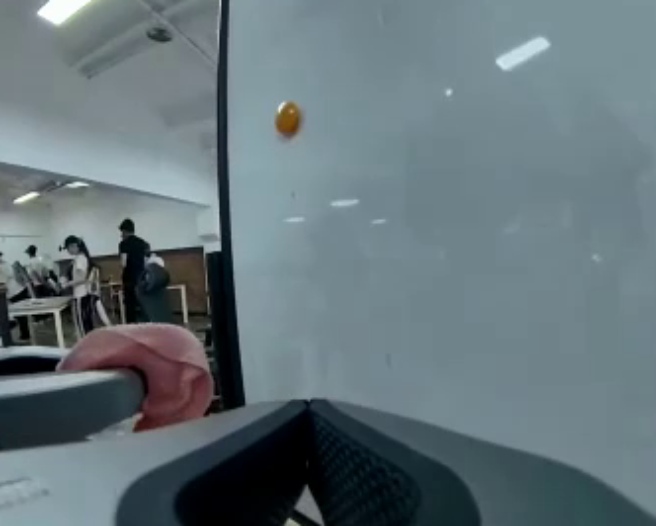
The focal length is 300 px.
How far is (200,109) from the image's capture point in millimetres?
3909

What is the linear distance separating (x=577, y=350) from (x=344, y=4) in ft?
0.98

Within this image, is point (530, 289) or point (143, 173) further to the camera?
point (143, 173)

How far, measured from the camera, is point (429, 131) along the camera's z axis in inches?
6.98

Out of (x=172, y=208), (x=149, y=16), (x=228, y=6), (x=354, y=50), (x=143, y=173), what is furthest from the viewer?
(x=172, y=208)

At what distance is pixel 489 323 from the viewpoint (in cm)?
16.4

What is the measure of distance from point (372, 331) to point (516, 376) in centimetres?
10.1

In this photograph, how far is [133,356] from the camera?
0.13 m

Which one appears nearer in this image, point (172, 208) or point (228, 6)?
point (228, 6)

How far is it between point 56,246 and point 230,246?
553.9cm

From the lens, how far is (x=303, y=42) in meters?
0.24

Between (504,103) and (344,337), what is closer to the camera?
(504,103)

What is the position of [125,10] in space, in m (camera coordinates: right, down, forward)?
(-1.858, -2.371, 1.914)

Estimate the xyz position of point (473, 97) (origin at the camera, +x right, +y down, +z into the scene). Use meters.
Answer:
(0.088, -0.098, 0.157)

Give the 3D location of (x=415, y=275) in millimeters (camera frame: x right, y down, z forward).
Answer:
(57, 8, 192)

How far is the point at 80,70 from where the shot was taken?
7.855 feet

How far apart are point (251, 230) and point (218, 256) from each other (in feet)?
0.21

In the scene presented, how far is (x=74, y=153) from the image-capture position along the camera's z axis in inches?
102.84

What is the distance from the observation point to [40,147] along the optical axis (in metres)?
2.19

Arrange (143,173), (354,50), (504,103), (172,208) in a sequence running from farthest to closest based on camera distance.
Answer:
1. (172,208)
2. (143,173)
3. (354,50)
4. (504,103)

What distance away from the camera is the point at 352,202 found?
22.0 centimetres

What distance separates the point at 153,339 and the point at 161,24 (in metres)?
2.72

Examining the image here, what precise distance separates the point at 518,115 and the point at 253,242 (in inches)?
9.89
